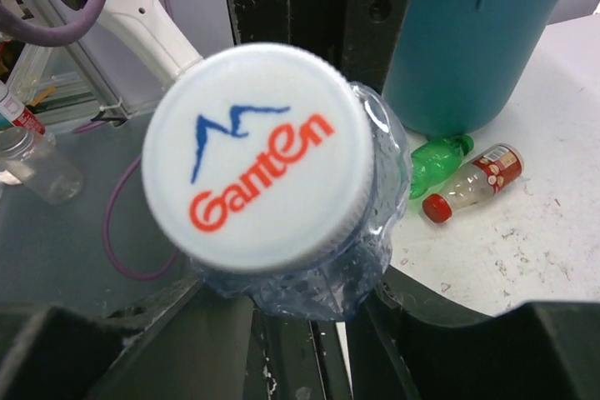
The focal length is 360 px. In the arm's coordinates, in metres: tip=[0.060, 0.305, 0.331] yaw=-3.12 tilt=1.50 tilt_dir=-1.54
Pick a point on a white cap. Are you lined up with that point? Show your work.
White cap: at (259, 147)
Where the gripper would land if lowered vertically: (342, 382)
Error right in the image: about 0.005 m, ignoring height (the point only appears left of the landing spot because of the viewpoint)
Error up in the image: about -0.025 m, ignoring height (the point only appears above the landing spot because of the viewpoint)
Image right, in the arm's axes = (cos(yaw), sin(yaw)) = (cos(-3.12), sin(-3.12)) = (-1.000, -0.022)
Image up, in the arm's axes = (-sin(yaw), cos(yaw)) = (0.022, -1.000)
Move = error right * image right + error up * image up = 0.005 * (-1.000, -0.022) + (-0.025) * (0.022, -1.000) = (-0.006, 0.025) m
Goal = tip + move = (0.060, 0.305) + (-0.006, 0.025) = (0.054, 0.330) m
Length of the move = sqrt((-0.006)^2 + 0.025^2) = 0.026 m
Lined up (within 0.02 m)? 0.026 >= 0.02, so no
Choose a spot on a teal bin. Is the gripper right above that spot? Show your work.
Teal bin: at (467, 39)
Where the gripper would land if lowered vertically: (342, 382)
Error right in the image: about 0.176 m
Error up in the image: about 0.322 m
Image right, in the arm's axes = (cos(yaw), sin(yaw)) = (cos(-3.12), sin(-3.12)) = (-1.000, -0.022)
Image up, in the arm's axes = (-sin(yaw), cos(yaw)) = (0.022, -1.000)
Move = error right * image right + error up * image up = 0.176 * (-1.000, -0.022) + 0.322 * (0.022, -1.000) = (-0.169, -0.326) m
Goal = tip + move = (0.060, 0.305) + (-0.169, -0.326) = (-0.109, -0.021) m
Length of the move = sqrt((-0.169)^2 + (-0.326)^2) = 0.367 m
Lined up (within 0.02 m)? 0.367 >= 0.02, so no
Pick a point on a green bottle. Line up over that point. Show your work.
Green bottle: at (438, 156)
Where the gripper would land if lowered vertically: (342, 382)
Error right in the image: about 0.157 m
Error up in the image: about 0.281 m
Image right, in the arm's axes = (cos(yaw), sin(yaw)) = (cos(-3.12), sin(-3.12)) = (-1.000, -0.022)
Image up, in the arm's axes = (-sin(yaw), cos(yaw)) = (0.022, -1.000)
Move = error right * image right + error up * image up = 0.157 * (-1.000, -0.022) + 0.281 * (0.022, -1.000) = (-0.151, -0.284) m
Goal = tip + move = (0.060, 0.305) + (-0.151, -0.284) = (-0.091, 0.021) m
Length of the move = sqrt((-0.151)^2 + (-0.284)^2) = 0.322 m
Lined up already (within 0.02 m)? 0.322 >= 0.02, so no
